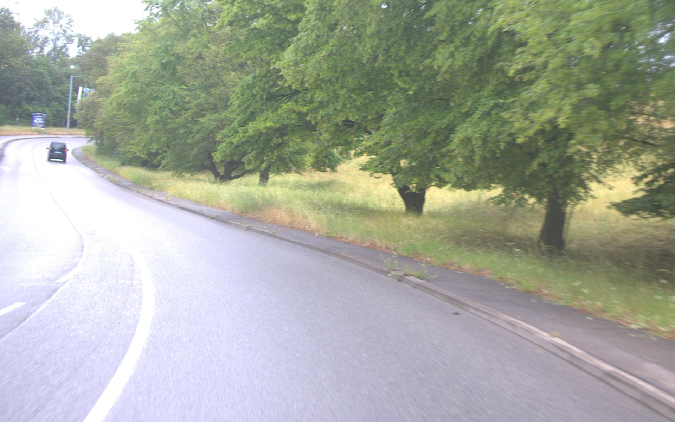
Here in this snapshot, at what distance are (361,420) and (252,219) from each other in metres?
27.3

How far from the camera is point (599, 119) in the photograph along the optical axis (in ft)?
45.4

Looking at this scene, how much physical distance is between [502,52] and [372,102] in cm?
352

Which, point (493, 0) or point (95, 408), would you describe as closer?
point (95, 408)

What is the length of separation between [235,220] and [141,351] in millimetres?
25470

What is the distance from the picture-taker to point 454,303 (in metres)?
15.4

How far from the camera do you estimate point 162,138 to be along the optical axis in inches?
3036

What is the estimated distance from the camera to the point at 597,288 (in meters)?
14.7

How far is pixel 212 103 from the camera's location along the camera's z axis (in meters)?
67.5

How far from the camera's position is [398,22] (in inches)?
975

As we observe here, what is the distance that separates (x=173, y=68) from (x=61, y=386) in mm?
61026

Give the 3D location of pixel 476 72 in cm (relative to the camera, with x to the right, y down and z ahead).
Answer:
(266, -251, 2266)

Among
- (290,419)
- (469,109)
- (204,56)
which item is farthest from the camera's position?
(204,56)

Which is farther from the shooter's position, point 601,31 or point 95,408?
point 601,31

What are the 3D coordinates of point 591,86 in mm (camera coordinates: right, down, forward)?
(2990, -1394, 14075)

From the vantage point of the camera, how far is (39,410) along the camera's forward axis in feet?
26.7

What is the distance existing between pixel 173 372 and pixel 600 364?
3500mm

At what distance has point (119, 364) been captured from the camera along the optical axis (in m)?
10.4

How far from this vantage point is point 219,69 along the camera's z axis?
66728 mm

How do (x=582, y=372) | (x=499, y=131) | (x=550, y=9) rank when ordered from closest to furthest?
(x=582, y=372) < (x=550, y=9) < (x=499, y=131)

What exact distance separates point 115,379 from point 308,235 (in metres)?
20.3

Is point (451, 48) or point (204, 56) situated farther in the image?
point (204, 56)

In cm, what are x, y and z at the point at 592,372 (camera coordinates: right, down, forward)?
(211, 135, 987)
